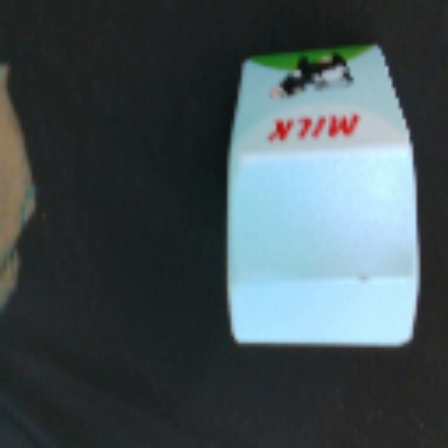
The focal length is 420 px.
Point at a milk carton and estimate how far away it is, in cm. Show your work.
Location: (323, 194)
Edge pixels: (229, 196), (414, 196)
Span in the image = 414 - 229 = 185 px
Real span ~ 5.0 cm
Depth = focal length * real span / span in the image = 420 * 5.0 / 185 = 11.4 cm
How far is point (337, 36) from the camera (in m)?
0.154
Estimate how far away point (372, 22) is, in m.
0.152
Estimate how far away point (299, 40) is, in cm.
15.3
